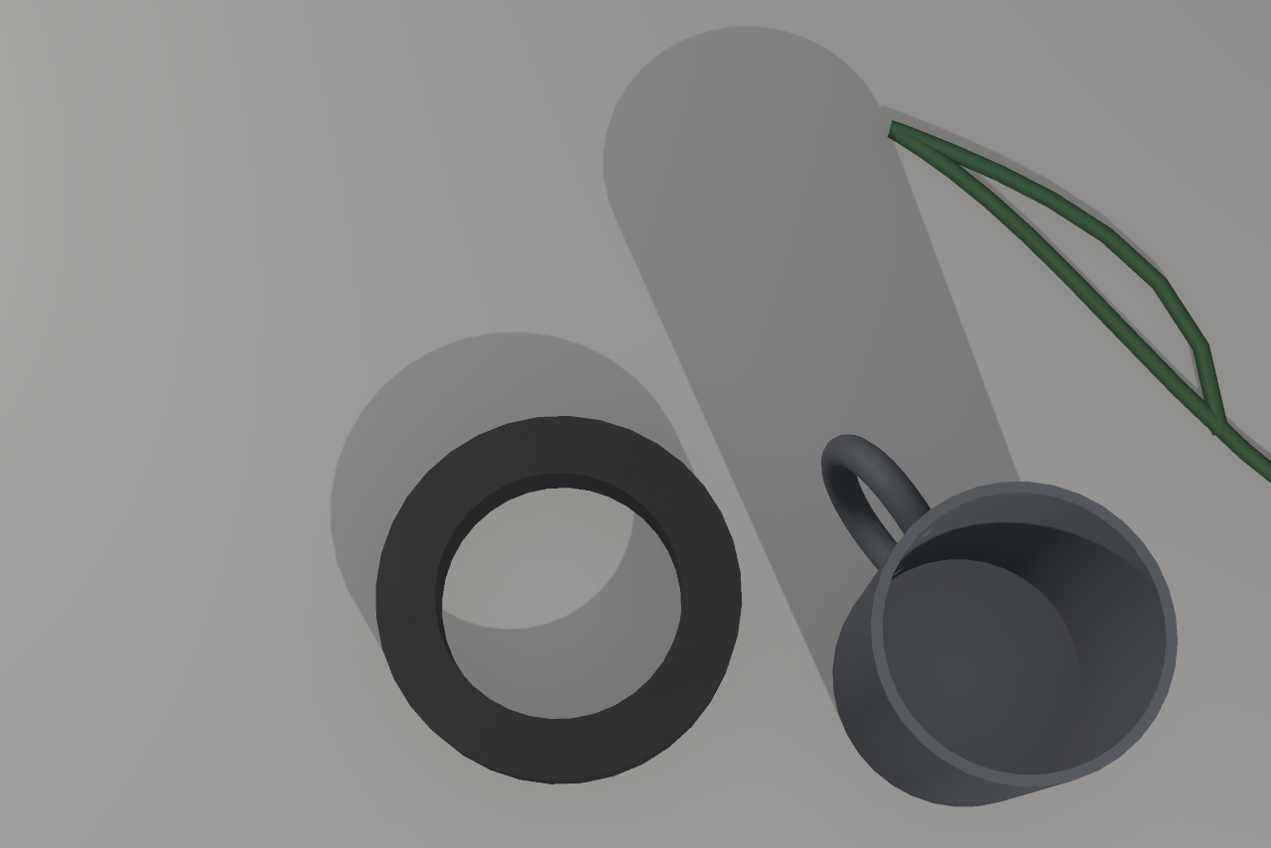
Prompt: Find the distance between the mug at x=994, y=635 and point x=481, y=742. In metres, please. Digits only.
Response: 0.164

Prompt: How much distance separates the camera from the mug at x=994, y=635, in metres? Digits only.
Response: 0.662

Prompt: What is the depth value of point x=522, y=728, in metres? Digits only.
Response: 0.636

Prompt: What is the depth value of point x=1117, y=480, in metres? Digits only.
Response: 0.677

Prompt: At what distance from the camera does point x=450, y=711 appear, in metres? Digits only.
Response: 0.637

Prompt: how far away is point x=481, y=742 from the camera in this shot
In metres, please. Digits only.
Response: 0.635

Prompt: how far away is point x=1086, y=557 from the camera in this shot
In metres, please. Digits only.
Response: 0.597

